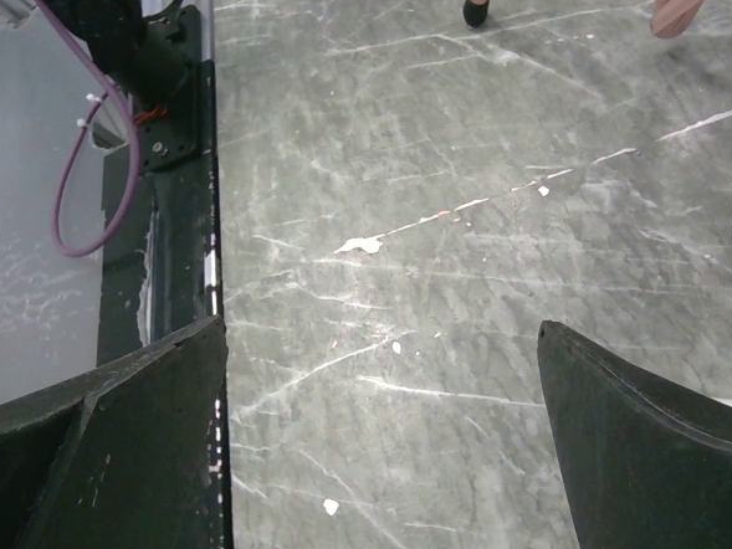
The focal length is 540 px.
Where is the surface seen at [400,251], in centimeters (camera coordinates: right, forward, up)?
(2.5, 38.1, 1.6)

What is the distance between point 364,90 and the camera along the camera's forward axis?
448 mm

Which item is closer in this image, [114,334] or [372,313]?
[372,313]

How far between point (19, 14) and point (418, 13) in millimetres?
505

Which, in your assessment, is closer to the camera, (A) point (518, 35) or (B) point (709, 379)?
(B) point (709, 379)

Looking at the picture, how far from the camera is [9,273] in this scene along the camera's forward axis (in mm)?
550

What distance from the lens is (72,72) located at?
0.635 meters

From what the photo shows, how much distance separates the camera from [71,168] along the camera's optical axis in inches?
22.43

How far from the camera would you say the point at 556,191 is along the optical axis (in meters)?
0.349

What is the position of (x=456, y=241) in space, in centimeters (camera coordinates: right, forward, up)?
(6.3, 36.6, 2.3)

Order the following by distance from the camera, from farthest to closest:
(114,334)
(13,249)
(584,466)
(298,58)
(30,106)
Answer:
1. (30,106)
2. (13,249)
3. (298,58)
4. (114,334)
5. (584,466)

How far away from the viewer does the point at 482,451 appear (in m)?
0.313

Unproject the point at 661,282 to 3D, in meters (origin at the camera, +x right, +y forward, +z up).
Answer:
(0.173, 0.303, -0.005)

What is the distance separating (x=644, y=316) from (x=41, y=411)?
301 mm

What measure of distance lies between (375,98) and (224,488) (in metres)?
0.315

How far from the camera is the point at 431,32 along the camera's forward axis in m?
0.441

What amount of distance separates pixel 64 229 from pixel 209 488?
12.33 inches

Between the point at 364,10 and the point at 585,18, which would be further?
the point at 364,10

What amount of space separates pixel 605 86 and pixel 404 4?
0.653ft

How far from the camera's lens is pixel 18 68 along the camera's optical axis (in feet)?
2.260

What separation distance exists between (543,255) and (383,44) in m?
0.242

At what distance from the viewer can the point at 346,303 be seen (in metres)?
0.385

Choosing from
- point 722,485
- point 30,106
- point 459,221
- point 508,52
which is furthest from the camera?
point 30,106
